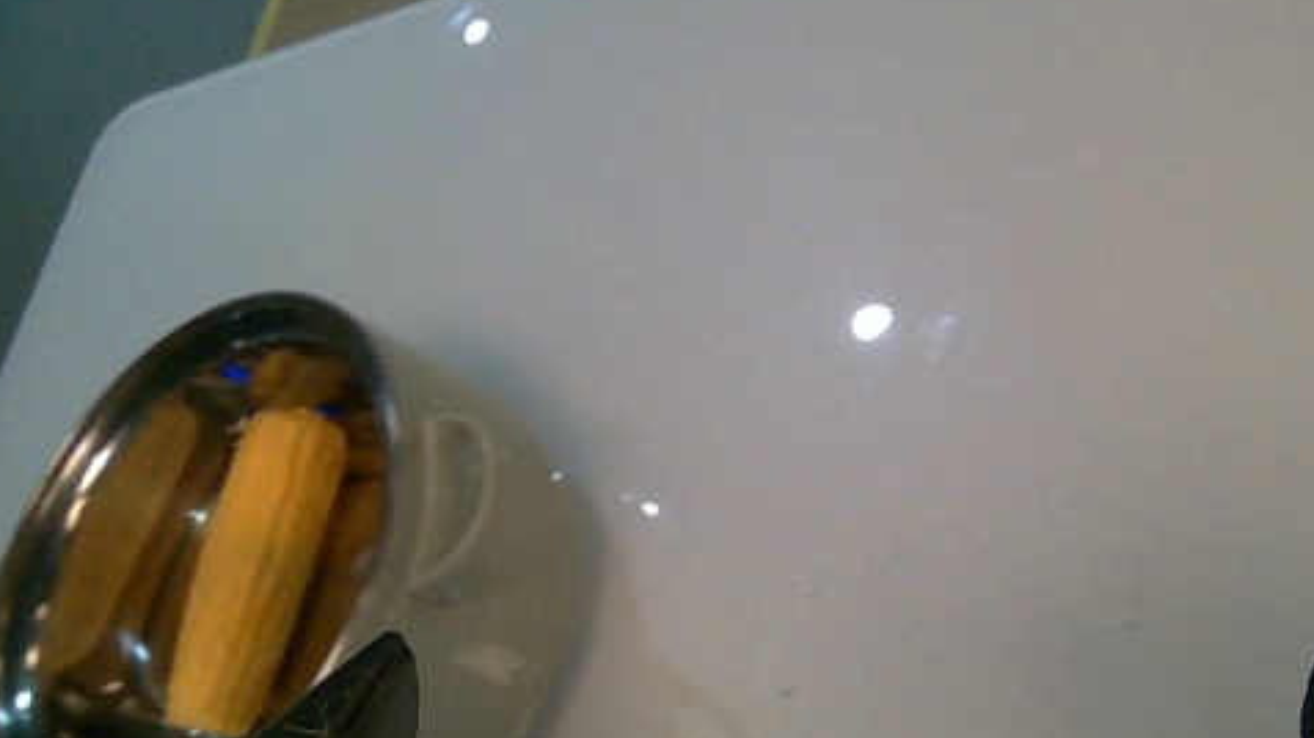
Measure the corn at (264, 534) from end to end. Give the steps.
True span ≈ 14.6 cm
Endpoints: (204, 730), (302, 411)
Span in pixels = √((302 − 204)² + (730 − 411)²) = 334 px
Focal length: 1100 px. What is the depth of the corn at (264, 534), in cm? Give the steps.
Depth = focal length × true span / span in pixels = 1100 × 14.6 / 334 = 48.1 cm
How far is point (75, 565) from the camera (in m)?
0.49
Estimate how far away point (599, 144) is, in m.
0.66
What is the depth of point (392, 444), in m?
0.41
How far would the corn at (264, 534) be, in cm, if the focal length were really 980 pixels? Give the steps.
Depth = focal length × true span / span in pixels = 980 × 14.6 / 334 = 42.8 cm
